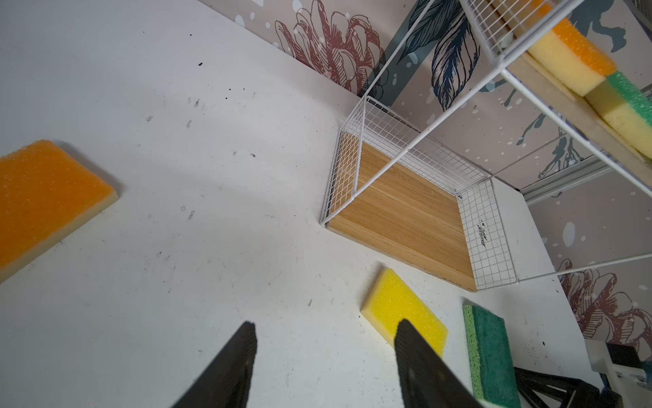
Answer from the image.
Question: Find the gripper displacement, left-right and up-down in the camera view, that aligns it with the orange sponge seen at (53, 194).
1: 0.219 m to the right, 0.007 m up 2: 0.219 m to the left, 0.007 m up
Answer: 2

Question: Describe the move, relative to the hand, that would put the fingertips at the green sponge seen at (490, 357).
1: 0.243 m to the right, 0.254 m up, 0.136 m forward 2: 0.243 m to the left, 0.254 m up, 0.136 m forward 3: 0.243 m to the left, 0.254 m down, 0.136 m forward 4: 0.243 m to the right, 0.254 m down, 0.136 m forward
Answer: 4

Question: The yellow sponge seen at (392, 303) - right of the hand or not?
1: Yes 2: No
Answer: 1

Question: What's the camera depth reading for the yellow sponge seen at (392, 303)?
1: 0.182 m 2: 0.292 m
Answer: 2

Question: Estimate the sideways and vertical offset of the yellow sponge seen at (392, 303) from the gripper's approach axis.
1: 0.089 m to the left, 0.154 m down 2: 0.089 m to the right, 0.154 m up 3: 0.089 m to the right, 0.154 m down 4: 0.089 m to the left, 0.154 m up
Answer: 3

